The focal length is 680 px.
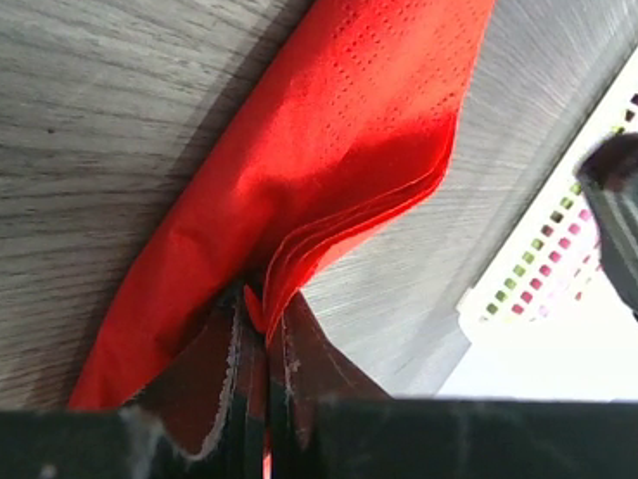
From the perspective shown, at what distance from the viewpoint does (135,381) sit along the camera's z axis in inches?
5.07

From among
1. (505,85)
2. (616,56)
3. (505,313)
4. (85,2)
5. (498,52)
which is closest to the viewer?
(85,2)

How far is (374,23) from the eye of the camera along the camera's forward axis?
121 mm

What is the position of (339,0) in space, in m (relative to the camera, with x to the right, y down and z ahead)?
(0.004, -0.042, 0.119)

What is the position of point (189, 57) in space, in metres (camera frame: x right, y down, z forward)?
(-0.021, -0.029, 0.107)

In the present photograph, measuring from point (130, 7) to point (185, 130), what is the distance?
0.029 metres

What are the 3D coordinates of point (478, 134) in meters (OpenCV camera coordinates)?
(0.061, -0.041, 0.266)

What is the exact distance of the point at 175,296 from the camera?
12.5 cm

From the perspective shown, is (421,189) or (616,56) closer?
(421,189)

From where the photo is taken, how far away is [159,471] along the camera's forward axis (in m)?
0.036

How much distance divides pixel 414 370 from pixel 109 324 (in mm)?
395

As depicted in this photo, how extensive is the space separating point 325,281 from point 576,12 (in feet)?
0.506

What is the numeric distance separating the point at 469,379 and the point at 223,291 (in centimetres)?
64.9

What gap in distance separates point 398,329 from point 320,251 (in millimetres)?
248

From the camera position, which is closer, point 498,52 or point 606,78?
point 498,52

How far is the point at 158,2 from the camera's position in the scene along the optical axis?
0.310 ft

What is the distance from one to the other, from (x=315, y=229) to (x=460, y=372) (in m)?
0.636

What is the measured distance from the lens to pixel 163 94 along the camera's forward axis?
0.107 metres

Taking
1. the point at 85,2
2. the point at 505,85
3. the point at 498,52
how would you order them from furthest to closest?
the point at 505,85 > the point at 498,52 > the point at 85,2

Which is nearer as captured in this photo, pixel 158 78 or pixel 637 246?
pixel 158 78

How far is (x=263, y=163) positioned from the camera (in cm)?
12.2

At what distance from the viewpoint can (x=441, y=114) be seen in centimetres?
14.4

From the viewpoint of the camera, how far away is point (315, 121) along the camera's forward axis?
0.124m
